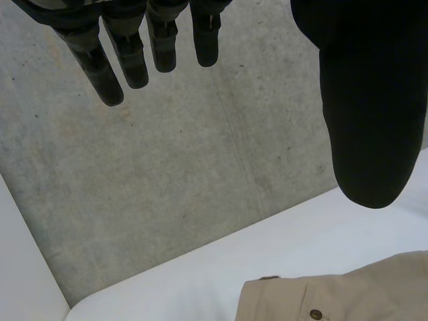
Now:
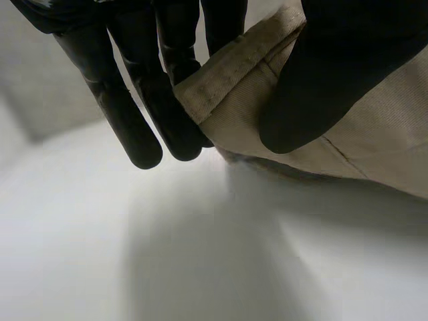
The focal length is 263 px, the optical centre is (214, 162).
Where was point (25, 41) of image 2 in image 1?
[86, 224]
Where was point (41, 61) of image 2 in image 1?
[96, 236]
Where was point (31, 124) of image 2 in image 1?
[82, 287]
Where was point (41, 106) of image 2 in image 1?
[92, 271]
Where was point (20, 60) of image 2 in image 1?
[80, 238]
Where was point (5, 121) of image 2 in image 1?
[62, 288]
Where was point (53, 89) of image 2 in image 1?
[103, 256]
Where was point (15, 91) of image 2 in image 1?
[74, 262]
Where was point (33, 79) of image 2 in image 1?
[88, 251]
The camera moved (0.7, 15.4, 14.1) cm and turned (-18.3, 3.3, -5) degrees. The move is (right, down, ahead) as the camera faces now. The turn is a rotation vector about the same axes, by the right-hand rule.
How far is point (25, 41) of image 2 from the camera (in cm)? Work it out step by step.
In image 1: (86, 224)
Lens distortion: small
With the camera's turn undone = (86, 224) rotated by (18.3, -3.3, 5) degrees = (68, 127)
Parallax in y = 127 - 41 = 86 px
Pixels from centre = 127 - 162 = -35 px
Depth = (focal length * move down - pixels from centre * move ahead) / parallax = (263 * 15.4 - (-35) * 14.1) / 86 = (4050.2 - (-493.5)) / 86 = 4543.7 / 86 = 52.8 cm
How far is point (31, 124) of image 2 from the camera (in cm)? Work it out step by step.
In image 1: (82, 287)
Lens distortion: small
With the camera's turn undone = (82, 287) rotated by (18.3, -3.3, 5) degrees = (68, 186)
Parallax in y = 186 - 124 = 62 px
Pixels from centre = 186 - 162 = 24 px
Depth = (focal length * move down - pixels from centre * move ahead) / parallax = (263 * 15.4 - 24 * 14.1) / 62 = (4050.2 - 338.4) / 62 = 3711.8 / 62 = 59.9 cm
